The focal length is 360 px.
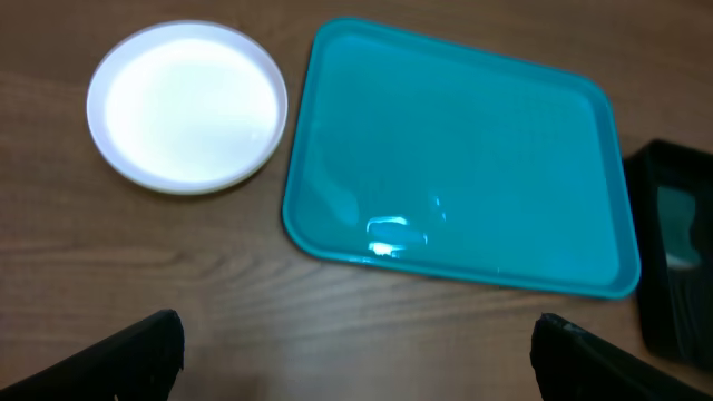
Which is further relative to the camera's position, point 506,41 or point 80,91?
point 506,41

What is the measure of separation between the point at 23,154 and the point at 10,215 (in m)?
0.060

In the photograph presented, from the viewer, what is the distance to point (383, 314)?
1.156 ft

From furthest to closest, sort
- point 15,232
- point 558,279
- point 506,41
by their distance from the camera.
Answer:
point 506,41 → point 558,279 → point 15,232

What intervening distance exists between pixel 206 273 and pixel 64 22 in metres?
0.319

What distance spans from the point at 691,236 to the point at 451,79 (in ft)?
1.169

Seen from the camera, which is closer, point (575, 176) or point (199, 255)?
point (199, 255)

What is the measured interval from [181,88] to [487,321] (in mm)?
399

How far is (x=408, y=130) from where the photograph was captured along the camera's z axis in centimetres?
42.9

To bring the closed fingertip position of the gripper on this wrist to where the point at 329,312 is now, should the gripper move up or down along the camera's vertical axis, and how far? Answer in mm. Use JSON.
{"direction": "down", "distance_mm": 71}

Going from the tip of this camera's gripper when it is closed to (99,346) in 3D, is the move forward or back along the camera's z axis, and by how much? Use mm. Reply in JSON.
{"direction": "back", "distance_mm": 25}

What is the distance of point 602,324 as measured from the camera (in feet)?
1.308

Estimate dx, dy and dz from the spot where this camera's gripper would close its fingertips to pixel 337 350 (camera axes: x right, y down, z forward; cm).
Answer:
(-1.9, 10.3, 23.7)

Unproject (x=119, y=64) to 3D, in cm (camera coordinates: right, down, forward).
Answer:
(-23.6, -13.6, 35.4)

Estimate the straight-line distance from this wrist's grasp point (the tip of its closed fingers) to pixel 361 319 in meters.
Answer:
0.263

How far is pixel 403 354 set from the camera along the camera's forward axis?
343mm

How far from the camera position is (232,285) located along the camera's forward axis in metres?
0.332

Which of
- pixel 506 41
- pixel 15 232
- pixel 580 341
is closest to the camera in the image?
pixel 580 341

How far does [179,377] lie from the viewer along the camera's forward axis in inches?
11.79

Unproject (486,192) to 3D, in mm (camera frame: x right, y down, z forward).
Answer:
(149, -11, 423)

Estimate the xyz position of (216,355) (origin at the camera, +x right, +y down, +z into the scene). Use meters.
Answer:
(-0.123, 0.133, 0.310)

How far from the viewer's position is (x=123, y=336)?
0.246ft

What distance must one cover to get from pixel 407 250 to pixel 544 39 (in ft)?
1.325

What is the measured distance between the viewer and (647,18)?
61.1cm

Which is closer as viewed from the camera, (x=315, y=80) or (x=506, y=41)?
(x=315, y=80)

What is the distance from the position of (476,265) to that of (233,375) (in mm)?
260

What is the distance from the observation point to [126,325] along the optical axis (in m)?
0.303
